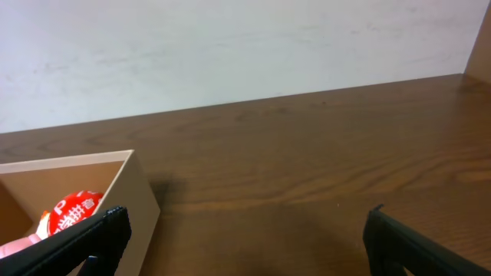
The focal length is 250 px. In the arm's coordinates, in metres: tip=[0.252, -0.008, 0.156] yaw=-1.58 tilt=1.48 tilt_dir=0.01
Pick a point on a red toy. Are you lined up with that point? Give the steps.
Red toy: at (74, 209)
Spot straight below the gripper: below the image
Offset right in the image: about -0.182 m
Offset up in the image: about 0.108 m
Image right, in the arm's axes = (cos(yaw), sin(yaw)) = (cos(-1.58), sin(-1.58)) = (-0.009, -1.000)
Image up, in the arm's axes = (-sin(yaw), cos(yaw)) = (1.000, -0.009)
Move = offset right * image right + offset up * image up = -0.182 * (-0.009, -1.000) + 0.108 * (1.000, -0.009) = (0.110, 0.181) m
Target = tip + move = (0.252, -0.008) + (0.110, 0.181) = (0.362, 0.173) m
Distance to move = sqrt(0.110^2 + 0.181^2) = 0.212 m
Lined up (within 0.02 m)? 0.212 >= 0.02, so no
